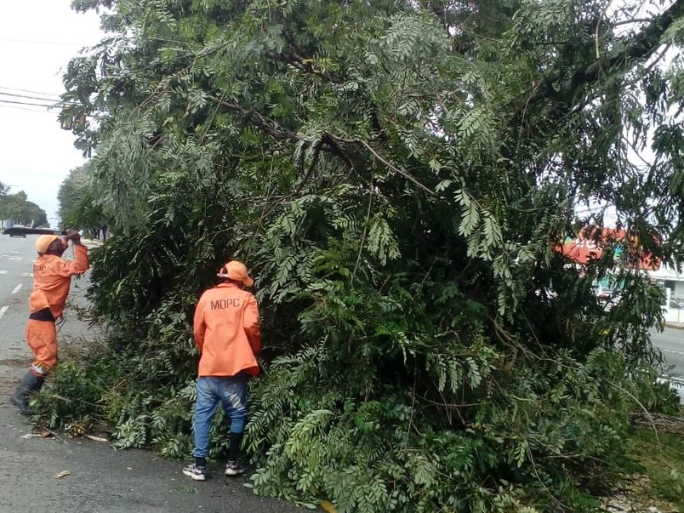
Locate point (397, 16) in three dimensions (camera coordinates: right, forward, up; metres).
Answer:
(0.51, 7.07, 2.20)

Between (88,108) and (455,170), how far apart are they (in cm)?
412

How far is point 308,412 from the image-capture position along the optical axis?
5682mm

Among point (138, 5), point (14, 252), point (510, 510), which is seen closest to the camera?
point (510, 510)

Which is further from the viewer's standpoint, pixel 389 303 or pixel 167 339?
pixel 167 339

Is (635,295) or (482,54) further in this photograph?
(482,54)

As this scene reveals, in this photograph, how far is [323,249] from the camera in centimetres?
649

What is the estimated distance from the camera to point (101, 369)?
7.53 meters

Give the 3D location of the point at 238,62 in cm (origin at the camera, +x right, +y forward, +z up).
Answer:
(-99, 731, 185)

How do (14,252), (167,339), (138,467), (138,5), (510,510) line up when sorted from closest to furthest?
1. (510,510)
2. (138,467)
3. (167,339)
4. (138,5)
5. (14,252)

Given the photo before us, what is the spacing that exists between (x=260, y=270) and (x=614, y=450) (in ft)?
11.0

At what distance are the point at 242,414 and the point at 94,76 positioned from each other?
412cm

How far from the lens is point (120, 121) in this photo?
6877 mm

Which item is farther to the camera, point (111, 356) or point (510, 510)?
point (111, 356)

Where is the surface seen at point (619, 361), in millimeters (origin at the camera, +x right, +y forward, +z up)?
(2223, 6204, -837)

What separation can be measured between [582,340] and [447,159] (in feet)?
7.34

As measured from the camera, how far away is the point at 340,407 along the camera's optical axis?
5.83 metres

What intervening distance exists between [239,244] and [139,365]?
150 cm

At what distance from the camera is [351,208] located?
6.60 metres

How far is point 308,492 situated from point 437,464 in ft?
3.24

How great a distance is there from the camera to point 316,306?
5591 mm

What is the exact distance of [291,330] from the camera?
689cm

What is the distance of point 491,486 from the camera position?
5.32 meters
